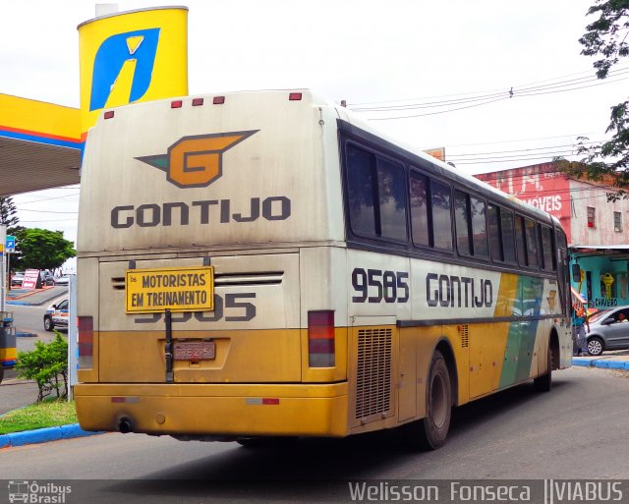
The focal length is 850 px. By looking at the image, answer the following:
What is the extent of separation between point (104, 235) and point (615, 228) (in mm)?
41658

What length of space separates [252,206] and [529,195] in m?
37.4

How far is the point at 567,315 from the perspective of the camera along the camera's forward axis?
55.9ft

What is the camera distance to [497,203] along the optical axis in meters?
12.4

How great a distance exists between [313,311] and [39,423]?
5975 millimetres

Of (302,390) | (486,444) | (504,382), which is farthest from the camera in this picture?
(504,382)

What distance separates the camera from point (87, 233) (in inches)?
313

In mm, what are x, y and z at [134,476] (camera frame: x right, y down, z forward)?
(-1779, 2220, 8383)

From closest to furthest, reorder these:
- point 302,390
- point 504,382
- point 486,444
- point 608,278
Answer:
point 302,390
point 486,444
point 504,382
point 608,278

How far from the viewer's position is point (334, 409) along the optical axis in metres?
6.94

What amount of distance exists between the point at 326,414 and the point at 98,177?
10.3 ft

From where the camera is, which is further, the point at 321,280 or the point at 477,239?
the point at 477,239

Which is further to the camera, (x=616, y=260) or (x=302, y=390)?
(x=616, y=260)

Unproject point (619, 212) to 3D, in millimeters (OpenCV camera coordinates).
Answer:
(16448, -2119, 45812)

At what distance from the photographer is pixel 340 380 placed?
7074 millimetres

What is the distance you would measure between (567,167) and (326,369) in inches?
764

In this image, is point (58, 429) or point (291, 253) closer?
point (291, 253)

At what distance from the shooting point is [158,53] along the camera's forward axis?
15.6 meters

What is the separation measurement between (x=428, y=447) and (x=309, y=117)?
12.8ft

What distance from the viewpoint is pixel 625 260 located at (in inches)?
1592

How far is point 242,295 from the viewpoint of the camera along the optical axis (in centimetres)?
728

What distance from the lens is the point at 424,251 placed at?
9.18m

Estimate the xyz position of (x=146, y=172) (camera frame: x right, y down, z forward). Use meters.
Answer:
(-1.53, -0.73, 7.79)
